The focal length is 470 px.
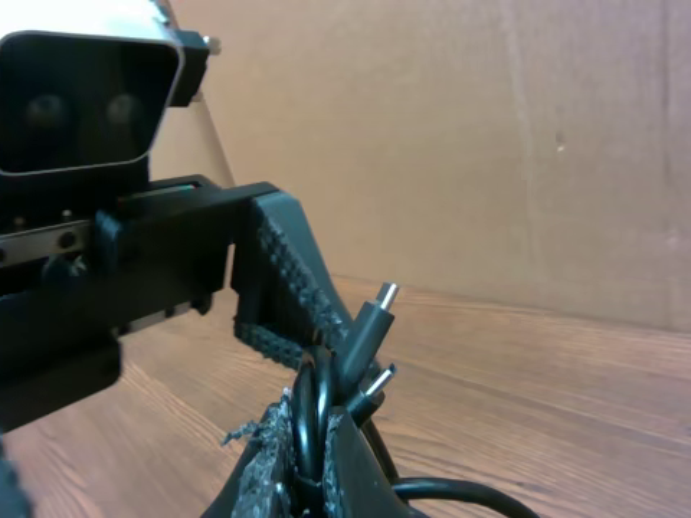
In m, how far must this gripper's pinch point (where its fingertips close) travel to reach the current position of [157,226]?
0.09

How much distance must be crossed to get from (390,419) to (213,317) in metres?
0.52

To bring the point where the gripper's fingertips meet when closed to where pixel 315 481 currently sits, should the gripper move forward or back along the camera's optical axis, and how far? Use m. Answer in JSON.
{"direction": "back", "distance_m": 0.022}

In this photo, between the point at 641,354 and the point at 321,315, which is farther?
the point at 641,354

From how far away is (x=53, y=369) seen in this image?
0.14m

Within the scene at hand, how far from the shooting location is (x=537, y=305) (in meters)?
0.65

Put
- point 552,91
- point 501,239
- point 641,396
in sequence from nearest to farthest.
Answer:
point 641,396 < point 552,91 < point 501,239

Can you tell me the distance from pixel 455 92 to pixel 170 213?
516 mm

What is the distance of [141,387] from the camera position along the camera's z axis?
77.8 centimetres

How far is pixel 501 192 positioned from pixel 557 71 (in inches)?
6.20

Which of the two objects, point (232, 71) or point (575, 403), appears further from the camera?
point (232, 71)

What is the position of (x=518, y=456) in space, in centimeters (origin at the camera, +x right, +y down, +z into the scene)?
(16.4, 18.8, 45.2)

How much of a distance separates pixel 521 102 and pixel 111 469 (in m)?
0.69

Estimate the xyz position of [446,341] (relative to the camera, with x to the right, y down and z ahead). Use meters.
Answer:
(0.137, 0.113, 0.645)

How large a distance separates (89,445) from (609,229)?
2.485 ft

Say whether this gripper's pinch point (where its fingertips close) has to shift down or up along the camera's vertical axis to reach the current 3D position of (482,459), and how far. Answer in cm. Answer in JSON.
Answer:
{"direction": "down", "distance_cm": 16.1}

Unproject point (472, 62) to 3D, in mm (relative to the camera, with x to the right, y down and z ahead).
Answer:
(149, -231, 554)

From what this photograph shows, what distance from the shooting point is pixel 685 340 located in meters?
0.52

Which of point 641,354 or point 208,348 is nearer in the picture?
point 641,354

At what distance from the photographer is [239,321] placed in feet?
0.63

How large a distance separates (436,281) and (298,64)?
0.41 m

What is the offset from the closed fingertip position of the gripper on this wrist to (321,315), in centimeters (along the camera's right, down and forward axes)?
(-0.3, -1.6, 5.9)

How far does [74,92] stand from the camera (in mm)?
105

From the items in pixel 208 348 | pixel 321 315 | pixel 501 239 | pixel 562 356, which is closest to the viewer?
pixel 321 315

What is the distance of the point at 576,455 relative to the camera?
435 millimetres

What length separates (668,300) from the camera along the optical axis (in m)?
0.53

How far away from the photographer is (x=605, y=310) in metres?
0.58
